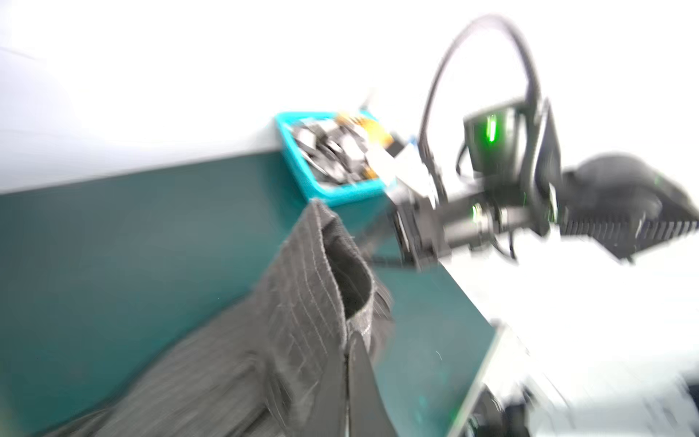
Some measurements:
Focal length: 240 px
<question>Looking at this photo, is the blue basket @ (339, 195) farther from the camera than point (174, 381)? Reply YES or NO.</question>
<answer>YES.</answer>
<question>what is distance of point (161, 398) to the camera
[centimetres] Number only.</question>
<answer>32.7</answer>
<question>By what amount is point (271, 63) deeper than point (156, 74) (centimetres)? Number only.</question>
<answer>10.6</answer>
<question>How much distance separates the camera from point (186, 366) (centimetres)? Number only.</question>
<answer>35.5</answer>
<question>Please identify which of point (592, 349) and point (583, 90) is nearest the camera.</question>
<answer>point (583, 90)</answer>
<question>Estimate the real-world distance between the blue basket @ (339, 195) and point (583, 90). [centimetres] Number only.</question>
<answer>49.7</answer>
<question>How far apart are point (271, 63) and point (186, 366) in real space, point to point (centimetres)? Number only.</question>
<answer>51.6</answer>
